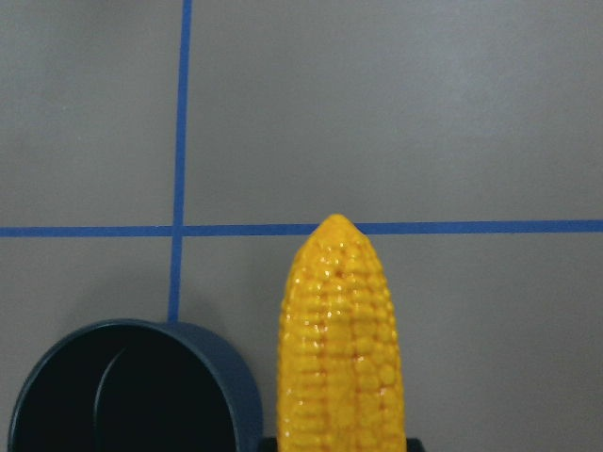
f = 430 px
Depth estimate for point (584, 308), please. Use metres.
Its depth is about 0.341 m.
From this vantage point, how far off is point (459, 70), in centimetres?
Its depth is about 38.8 cm.
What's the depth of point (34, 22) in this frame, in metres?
0.477 m from the camera.
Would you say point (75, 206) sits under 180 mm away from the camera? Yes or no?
no
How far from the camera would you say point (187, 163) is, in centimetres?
Somewhere near 41.8 cm.
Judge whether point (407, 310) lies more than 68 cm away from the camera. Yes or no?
no
